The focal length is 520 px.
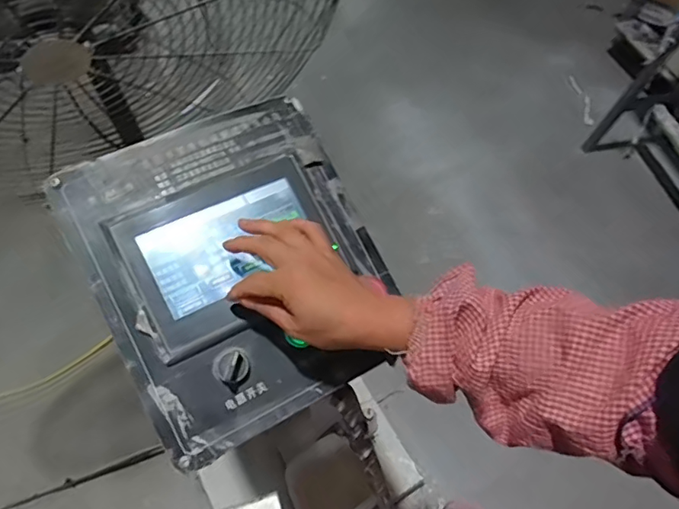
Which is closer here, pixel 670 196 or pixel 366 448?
pixel 366 448

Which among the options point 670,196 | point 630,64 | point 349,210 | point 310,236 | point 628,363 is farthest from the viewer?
point 630,64

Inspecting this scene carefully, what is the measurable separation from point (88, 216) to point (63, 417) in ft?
3.670

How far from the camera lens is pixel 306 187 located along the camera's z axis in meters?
0.543

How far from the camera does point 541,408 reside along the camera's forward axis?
0.369 m

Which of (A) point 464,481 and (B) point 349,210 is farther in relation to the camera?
(A) point 464,481

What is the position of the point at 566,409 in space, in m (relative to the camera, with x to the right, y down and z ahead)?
(0.160, 0.110, 0.358)

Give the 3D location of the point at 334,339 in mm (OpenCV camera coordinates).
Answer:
(-3, 70, 430)

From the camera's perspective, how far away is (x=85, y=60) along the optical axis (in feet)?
1.999

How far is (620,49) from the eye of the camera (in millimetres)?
2290

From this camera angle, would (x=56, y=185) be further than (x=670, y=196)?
No

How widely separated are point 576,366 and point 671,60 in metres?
2.225

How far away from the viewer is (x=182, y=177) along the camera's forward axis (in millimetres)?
530

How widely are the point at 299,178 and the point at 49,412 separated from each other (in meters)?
1.201

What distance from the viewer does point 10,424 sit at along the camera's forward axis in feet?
4.470

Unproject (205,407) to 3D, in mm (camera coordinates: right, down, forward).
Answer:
(-120, 138, 480)

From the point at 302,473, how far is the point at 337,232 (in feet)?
2.539

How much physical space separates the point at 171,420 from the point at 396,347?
0.213m

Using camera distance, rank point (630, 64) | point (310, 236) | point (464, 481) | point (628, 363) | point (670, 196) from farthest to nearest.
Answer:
point (630, 64) → point (670, 196) → point (464, 481) → point (310, 236) → point (628, 363)

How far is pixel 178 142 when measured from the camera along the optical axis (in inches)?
20.96

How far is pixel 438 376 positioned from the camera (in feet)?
1.288

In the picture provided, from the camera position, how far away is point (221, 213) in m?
0.529

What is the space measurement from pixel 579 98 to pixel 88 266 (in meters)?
2.160
